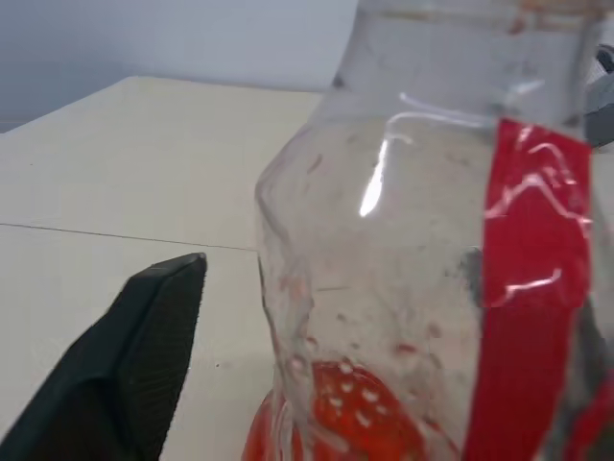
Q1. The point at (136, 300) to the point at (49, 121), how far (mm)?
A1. 461 mm

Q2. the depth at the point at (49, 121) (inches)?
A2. 16.7 in

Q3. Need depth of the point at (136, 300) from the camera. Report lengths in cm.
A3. 6.9 cm

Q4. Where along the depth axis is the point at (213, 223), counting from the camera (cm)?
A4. 26.6 cm

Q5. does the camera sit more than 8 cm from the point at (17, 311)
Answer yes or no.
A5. Yes

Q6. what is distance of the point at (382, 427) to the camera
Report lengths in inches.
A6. 2.8 in

